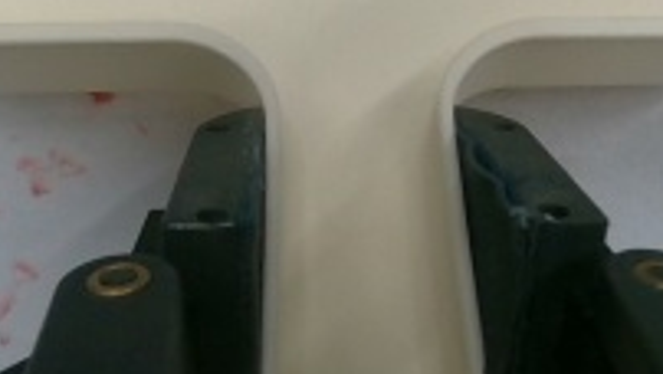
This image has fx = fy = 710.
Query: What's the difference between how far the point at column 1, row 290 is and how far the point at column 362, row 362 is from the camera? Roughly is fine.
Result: It's 31 mm farther away.
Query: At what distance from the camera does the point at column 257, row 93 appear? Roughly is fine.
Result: Depth: 97 mm.
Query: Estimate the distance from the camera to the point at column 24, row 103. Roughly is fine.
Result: It's roughly 135 mm from the lens.
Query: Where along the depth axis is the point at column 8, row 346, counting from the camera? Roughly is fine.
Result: Looks like 124 mm.
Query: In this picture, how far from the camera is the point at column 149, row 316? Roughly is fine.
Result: It's 62 mm away.
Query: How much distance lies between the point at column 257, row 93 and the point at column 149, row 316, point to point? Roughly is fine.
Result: Somewhere around 43 mm.
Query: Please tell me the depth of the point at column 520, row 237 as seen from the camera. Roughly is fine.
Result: Roughly 73 mm.
